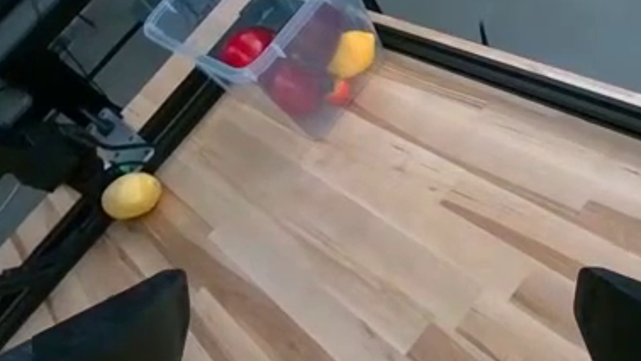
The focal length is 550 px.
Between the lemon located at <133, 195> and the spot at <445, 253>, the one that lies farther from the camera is the lemon located at <133, 195>.
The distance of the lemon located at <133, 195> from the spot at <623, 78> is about 1.33 meters.
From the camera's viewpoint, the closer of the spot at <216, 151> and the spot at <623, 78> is the spot at <216, 151>.
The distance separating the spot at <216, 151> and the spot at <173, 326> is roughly 0.66 meters.
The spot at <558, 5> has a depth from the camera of 1.71 meters.
